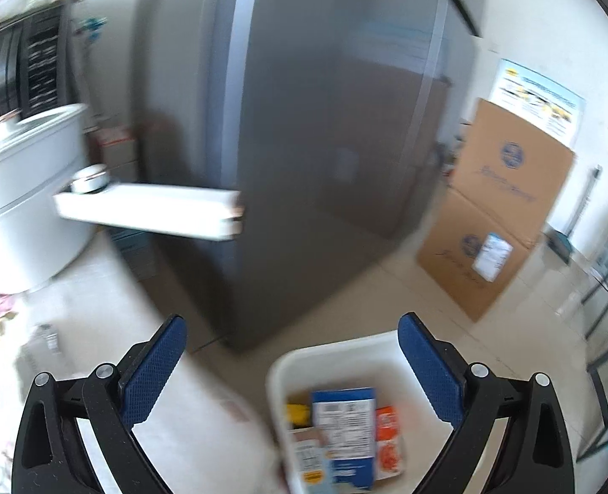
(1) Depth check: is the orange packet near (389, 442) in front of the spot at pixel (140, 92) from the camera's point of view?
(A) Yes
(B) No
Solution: A
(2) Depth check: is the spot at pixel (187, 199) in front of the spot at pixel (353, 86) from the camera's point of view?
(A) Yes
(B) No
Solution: A
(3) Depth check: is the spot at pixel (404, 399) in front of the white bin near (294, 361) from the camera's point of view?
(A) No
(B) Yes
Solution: A
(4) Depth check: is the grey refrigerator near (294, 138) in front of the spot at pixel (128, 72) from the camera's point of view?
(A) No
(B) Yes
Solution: B
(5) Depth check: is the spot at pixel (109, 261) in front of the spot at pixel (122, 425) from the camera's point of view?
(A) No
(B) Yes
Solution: A
